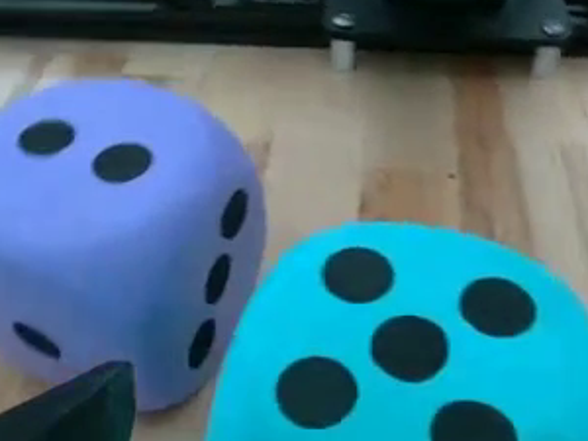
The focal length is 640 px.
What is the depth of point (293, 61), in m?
0.352
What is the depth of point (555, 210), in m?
0.276
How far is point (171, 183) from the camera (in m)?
0.176
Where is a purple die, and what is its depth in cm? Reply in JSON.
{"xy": [83, 232], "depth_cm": 16.6}
